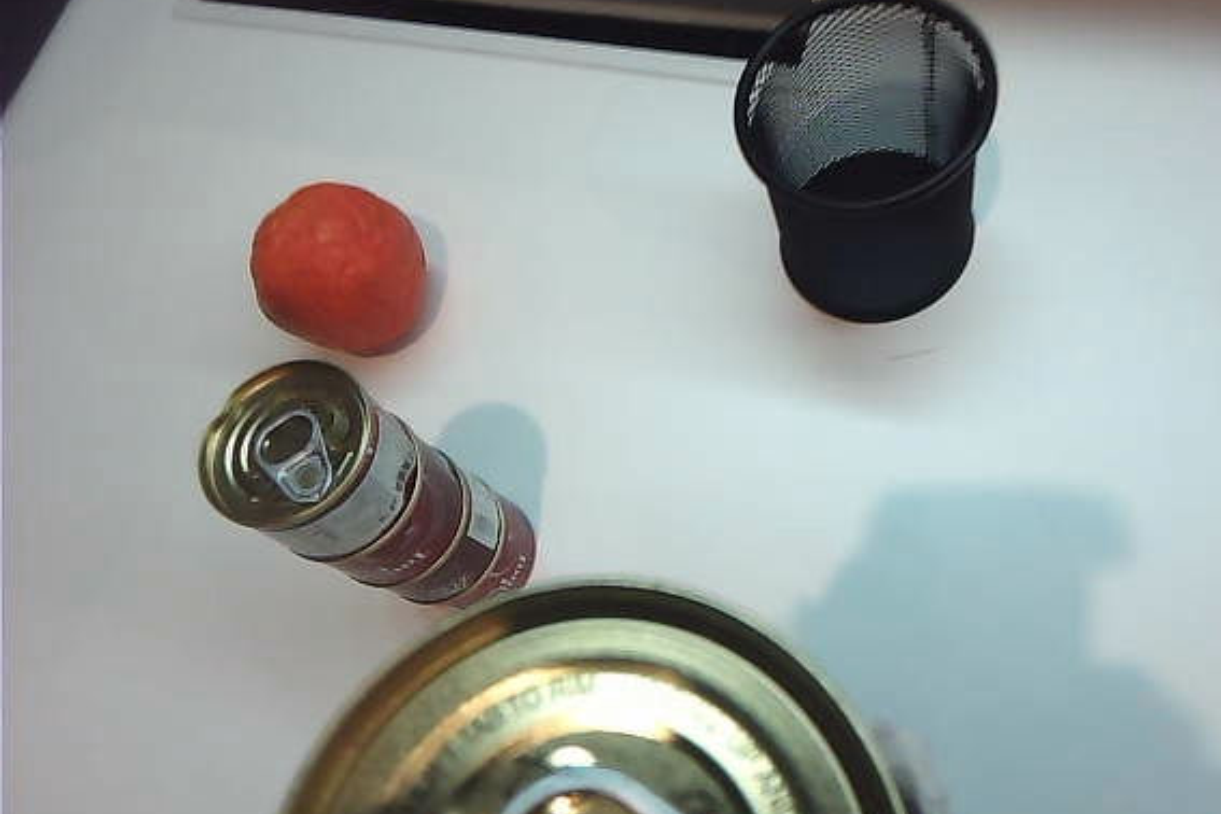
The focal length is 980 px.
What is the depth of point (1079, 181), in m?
0.422
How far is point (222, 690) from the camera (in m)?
0.429
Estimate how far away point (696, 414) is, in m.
0.425
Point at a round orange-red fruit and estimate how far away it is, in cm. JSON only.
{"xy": [337, 263], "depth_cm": 41.5}
